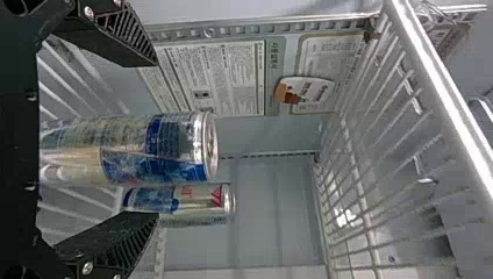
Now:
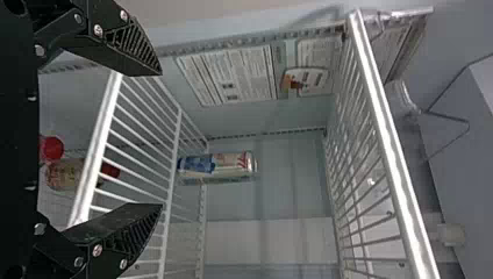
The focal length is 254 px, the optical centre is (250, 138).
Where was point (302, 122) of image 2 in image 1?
[291, 145]
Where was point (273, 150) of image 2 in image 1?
[253, 177]
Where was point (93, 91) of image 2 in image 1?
hidden
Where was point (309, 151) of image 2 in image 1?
[296, 179]
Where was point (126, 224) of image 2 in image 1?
on the gripper
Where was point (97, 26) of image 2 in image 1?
moved
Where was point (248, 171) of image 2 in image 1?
[224, 211]
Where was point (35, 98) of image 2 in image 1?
on the gripper
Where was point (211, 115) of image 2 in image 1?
hidden
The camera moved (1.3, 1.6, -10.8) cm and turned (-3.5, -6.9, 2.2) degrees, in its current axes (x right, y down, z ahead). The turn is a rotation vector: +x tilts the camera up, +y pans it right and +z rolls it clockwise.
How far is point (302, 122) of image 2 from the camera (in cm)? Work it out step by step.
In image 1: (291, 145)
Lens distortion: small
Without the rotation = (291, 145) rotated by (3.5, 6.9, -2.2) degrees = (323, 127)
Parallax in x = 323 - 302 = 21 px
Pixels from centre = 323 - 250 = 73 px
Depth = (focal length × move right - pixels from centre × move ahead) / parallax = (254 × 1.3 - 73 × (-10.8)) / 21 = (330.2 - (-788.4)) / 21 = 1118.6 / 21 = 53.3 cm
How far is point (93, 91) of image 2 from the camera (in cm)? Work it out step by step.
In image 1: hidden, so can't triangulate
Estimated depth ≈ 43.7 cm
